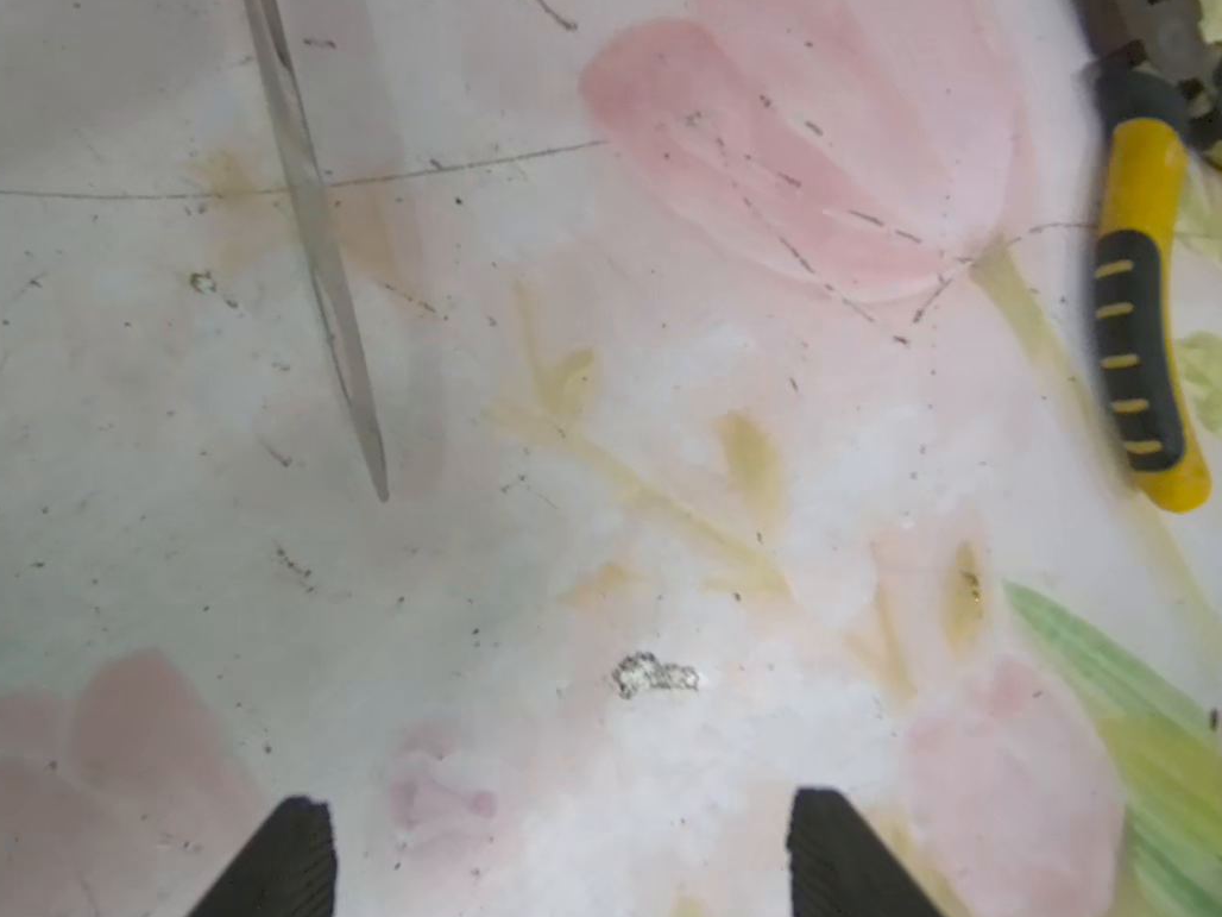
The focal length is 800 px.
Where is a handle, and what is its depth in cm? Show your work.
Pixel: (1141, 104)
Edge pixels: (1130, 69), (1158, 504)
Size in pixels = √((1158 − 1130)² + (504 − 69)²) = 436 px
Actual size ≈ 9.7 cm
Distance = focal length × actual size / size in pixels = 800 × 9.7 / 436 = 17.8 cm
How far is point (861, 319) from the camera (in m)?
0.182
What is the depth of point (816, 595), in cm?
17.3
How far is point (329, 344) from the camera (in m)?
0.157
